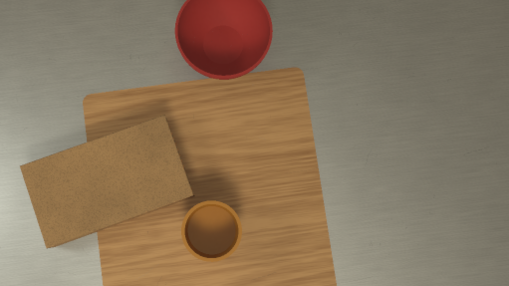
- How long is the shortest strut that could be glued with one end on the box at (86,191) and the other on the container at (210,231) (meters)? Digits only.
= 0.011
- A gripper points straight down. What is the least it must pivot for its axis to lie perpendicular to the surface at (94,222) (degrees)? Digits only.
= 0
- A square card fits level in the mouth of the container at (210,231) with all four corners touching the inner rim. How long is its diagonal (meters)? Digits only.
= 0.055
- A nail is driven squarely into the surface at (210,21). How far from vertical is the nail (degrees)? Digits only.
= 41
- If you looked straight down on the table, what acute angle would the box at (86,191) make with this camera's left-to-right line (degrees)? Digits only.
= 20
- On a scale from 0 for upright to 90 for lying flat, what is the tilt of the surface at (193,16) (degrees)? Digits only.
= 33
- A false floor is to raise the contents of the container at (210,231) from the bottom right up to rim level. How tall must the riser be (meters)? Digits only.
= 0.041
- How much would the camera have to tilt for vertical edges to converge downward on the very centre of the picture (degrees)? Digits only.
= 10
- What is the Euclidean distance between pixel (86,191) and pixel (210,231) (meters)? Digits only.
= 0.141
